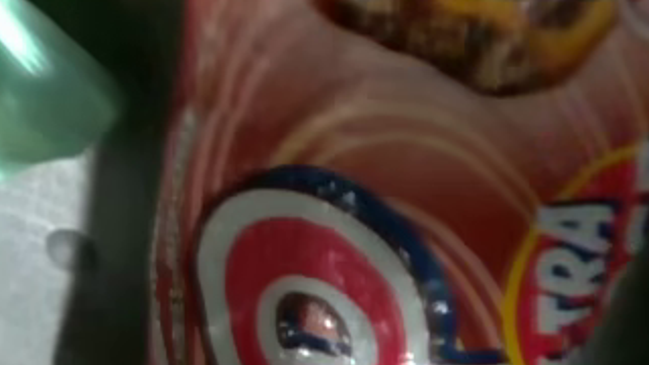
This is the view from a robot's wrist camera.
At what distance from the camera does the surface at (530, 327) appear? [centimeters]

Roughly 6.4 centimeters from the viewpoint.

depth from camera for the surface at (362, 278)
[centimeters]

6.2 centimeters.

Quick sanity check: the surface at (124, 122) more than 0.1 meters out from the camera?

No.

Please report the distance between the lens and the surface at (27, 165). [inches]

Estimated at 2.5 inches.

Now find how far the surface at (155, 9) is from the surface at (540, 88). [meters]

Just about 0.038 meters.

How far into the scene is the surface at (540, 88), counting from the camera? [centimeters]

Somewhere near 5.4 centimeters.

